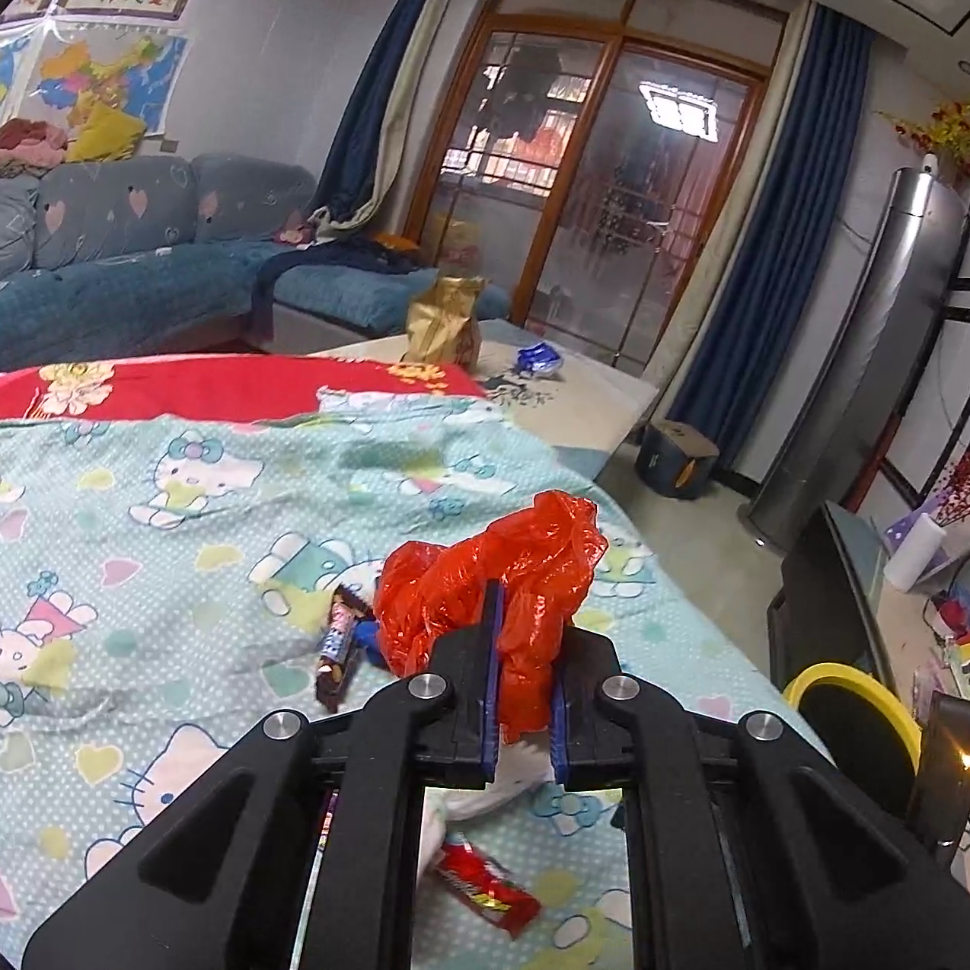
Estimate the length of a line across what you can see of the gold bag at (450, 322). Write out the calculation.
Real size ≈ 16.4 cm
Edges: (407, 316), (477, 326)
Size in pixels = sqrt((477 - 407)^2 + (326 - 316)^2) = 71 px
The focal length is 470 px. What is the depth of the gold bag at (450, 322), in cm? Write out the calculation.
Depth = focal length * real size / size in pixels = 470 * 16.4 / 71 = 108.6 cm
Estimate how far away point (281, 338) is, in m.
1.723
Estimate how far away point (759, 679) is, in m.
0.326
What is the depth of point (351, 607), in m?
0.264
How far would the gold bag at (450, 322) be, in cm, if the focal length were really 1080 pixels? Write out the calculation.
Depth = focal length * real size / size in pixels = 1080 * 16.4 / 71 = 249.5 cm
